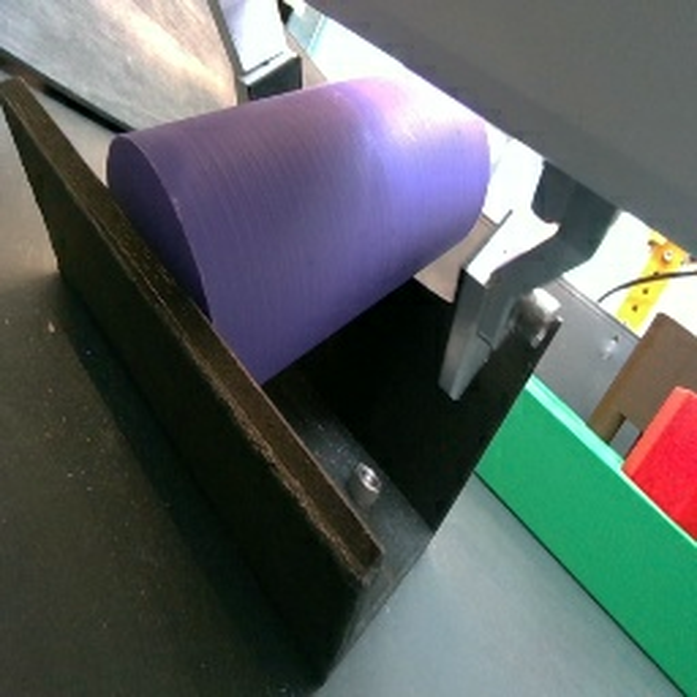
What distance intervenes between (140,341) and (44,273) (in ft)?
0.199

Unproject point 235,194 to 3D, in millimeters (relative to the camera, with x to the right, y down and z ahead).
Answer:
(-21, -23, 83)

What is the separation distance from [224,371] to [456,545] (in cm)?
13.3

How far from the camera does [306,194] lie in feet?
0.305

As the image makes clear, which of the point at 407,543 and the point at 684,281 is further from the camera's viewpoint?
the point at 684,281

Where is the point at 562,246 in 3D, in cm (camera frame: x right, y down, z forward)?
(5.2, -1.8, 9.9)

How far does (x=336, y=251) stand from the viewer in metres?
0.103

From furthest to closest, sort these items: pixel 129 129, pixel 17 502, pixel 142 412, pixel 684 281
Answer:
1. pixel 684 281
2. pixel 129 129
3. pixel 142 412
4. pixel 17 502

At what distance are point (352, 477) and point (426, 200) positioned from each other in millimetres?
68

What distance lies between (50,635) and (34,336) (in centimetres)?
6.4

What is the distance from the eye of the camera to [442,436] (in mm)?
149

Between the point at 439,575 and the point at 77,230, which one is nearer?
the point at 77,230

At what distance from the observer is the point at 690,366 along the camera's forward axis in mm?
363

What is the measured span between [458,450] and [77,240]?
0.121 meters

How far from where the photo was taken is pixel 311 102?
0.351 ft

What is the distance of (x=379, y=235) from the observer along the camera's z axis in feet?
0.382

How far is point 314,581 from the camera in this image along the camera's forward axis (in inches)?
2.72

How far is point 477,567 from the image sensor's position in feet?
0.556

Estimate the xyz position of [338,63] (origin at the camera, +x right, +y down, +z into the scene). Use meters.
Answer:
(-0.012, -1.630, 3.225)

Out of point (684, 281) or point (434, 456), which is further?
point (684, 281)

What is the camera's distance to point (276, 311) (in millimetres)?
90

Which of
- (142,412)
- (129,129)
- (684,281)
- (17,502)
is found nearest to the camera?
(17,502)
